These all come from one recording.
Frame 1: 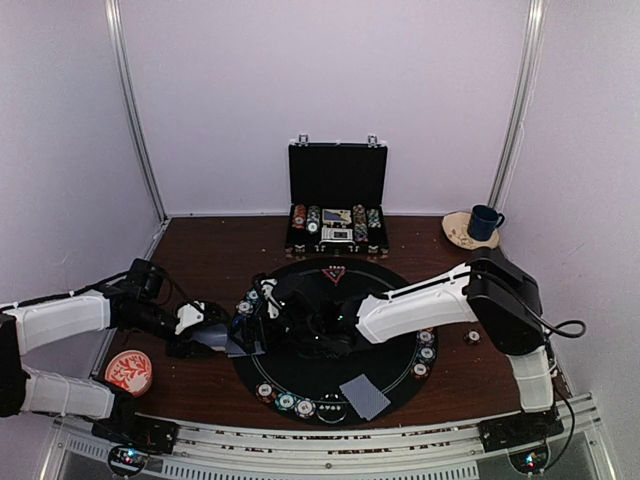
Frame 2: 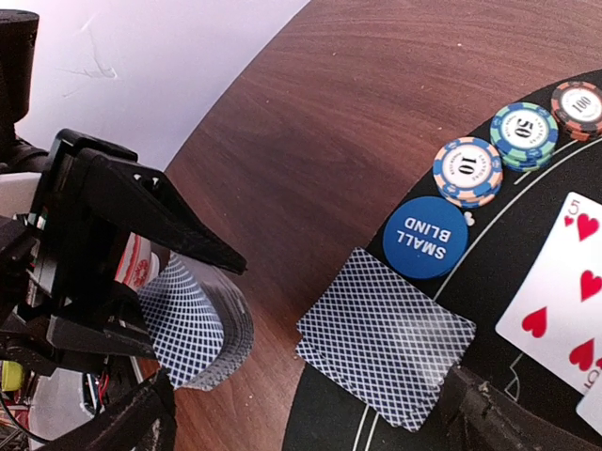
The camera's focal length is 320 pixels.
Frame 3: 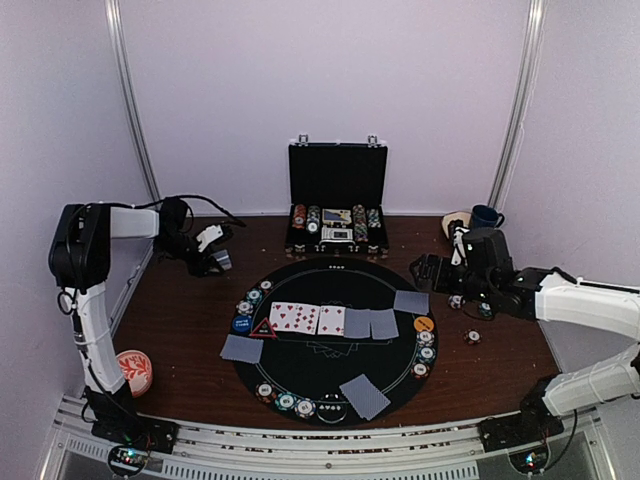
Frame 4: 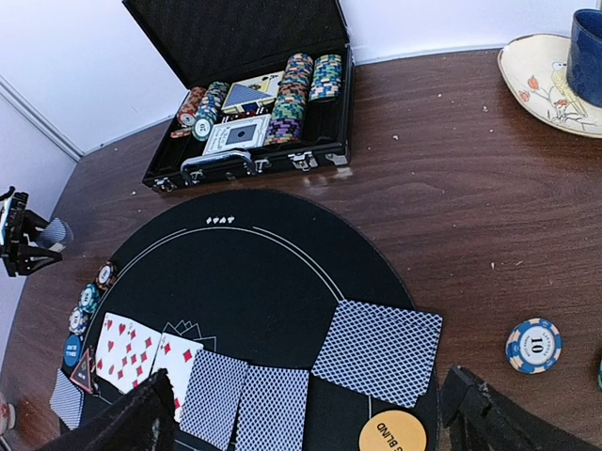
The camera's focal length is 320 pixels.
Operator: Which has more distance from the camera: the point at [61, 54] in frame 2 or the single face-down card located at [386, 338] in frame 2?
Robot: the point at [61, 54] in frame 2
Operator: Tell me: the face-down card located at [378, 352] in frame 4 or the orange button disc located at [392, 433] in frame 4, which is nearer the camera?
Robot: the orange button disc
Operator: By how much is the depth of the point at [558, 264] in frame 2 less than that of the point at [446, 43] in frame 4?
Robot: 0.261m
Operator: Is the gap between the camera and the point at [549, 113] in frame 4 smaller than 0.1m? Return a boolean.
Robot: false
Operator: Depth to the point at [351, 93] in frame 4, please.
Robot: 0.377m
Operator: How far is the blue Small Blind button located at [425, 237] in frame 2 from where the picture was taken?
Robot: 0.165m
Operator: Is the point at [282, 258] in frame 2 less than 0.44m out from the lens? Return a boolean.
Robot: true
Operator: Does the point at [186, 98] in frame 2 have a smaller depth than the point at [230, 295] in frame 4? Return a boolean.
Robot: false
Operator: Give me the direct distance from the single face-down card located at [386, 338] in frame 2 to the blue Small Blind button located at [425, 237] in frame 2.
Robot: 0.058m
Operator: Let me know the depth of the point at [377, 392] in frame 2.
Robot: 0.144m
